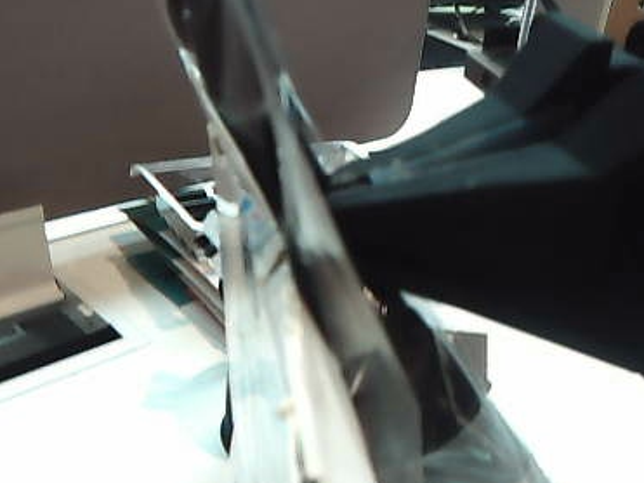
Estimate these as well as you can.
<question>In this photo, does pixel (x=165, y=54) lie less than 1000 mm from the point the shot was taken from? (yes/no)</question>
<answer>yes</answer>
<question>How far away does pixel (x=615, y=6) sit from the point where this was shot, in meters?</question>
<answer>Looks like 0.750 m.</answer>
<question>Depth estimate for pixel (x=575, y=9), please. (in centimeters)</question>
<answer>It's about 94.8 cm away.</answer>
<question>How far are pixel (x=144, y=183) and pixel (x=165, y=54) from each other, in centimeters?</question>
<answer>About 11.7 cm, straight-line.</answer>
